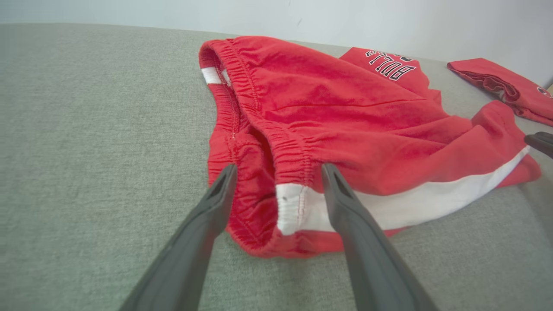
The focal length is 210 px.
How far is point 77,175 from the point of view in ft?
0.414

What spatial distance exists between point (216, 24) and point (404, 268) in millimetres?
593

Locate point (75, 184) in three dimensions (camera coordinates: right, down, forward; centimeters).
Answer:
(-12.4, 1.2, 12.3)

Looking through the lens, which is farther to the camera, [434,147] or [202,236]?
[434,147]

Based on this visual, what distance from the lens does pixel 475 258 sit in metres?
0.146

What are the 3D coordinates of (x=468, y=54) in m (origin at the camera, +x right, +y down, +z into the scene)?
(0.676, -0.393, 0.693)

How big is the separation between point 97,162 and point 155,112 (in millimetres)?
58

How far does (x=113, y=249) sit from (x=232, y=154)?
0.083 metres

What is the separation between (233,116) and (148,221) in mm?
94

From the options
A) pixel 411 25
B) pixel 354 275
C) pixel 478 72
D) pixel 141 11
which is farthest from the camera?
pixel 411 25

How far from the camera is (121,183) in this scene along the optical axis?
0.129 meters

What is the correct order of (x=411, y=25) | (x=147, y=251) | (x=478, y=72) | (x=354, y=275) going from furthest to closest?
(x=411, y=25), (x=478, y=72), (x=147, y=251), (x=354, y=275)

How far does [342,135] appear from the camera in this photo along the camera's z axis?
0.131 meters

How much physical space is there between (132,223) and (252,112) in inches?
4.16

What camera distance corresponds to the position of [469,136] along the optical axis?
0.586 ft

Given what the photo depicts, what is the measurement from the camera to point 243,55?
17.8 centimetres

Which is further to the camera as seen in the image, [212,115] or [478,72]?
[478,72]

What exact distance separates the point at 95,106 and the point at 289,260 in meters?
0.189

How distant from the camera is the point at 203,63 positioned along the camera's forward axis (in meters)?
0.195

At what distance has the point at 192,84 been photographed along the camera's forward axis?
0.203m

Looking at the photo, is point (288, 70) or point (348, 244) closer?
point (348, 244)

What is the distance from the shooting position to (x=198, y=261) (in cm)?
6.7

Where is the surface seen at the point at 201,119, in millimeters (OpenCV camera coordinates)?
(-62, -38, 173)
